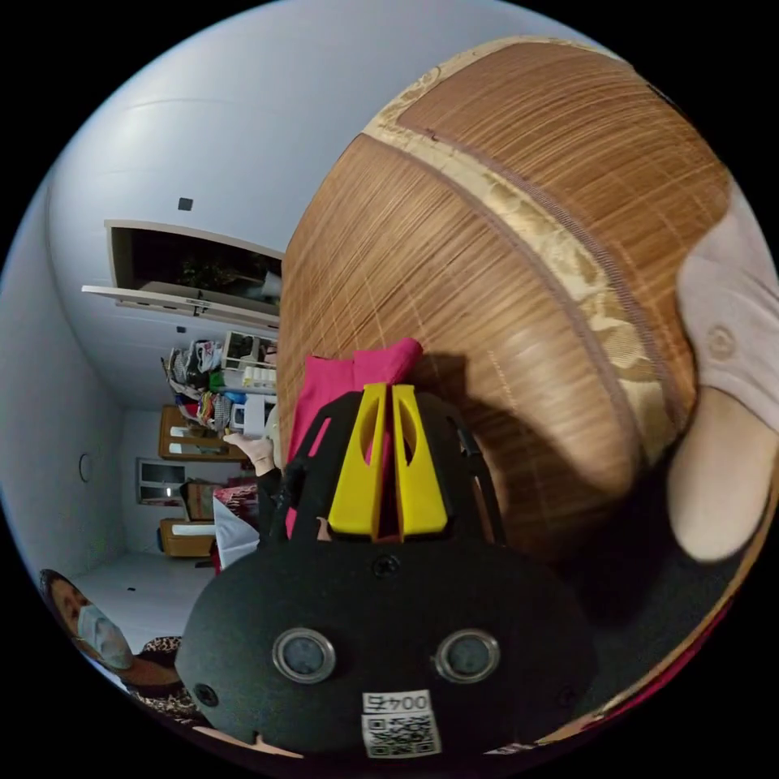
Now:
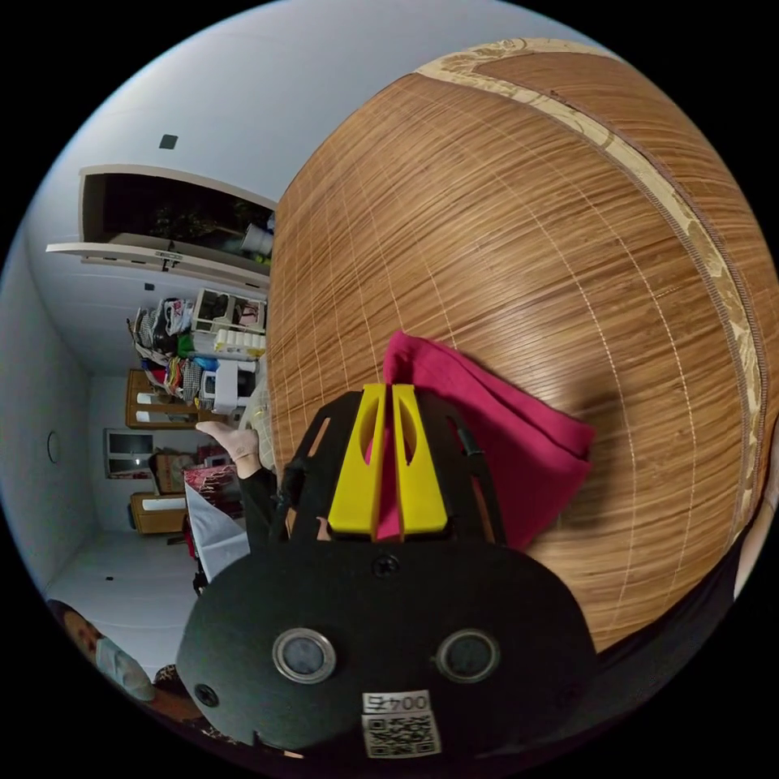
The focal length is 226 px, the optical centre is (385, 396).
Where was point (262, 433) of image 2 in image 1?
[276, 440]
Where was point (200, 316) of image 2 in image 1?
[228, 355]
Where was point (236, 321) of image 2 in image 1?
[261, 359]
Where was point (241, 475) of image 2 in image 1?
[258, 474]
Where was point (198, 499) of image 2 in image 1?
[224, 510]
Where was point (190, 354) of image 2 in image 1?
[220, 389]
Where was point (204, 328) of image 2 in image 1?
[233, 366]
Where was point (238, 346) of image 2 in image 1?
[263, 381]
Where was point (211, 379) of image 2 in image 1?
[240, 411]
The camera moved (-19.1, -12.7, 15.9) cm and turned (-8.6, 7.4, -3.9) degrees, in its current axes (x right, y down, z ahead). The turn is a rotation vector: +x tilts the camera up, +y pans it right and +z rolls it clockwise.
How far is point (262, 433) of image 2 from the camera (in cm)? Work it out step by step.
Match in image 1: (276, 440)
Lens distortion: too large to triangulate
Depth by eye ~ 87.4 cm
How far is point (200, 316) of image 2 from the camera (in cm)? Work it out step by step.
Match in image 1: (228, 355)
Lens distortion: too large to triangulate
Depth by eye ~ 206.4 cm
